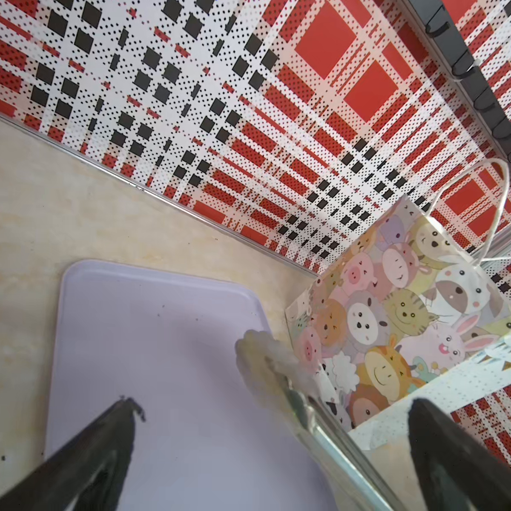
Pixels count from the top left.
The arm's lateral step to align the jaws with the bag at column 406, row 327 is 16 cm right.
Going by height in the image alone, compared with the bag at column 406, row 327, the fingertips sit lower.
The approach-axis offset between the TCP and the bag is 19 cm.
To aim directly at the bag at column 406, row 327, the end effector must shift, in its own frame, down.
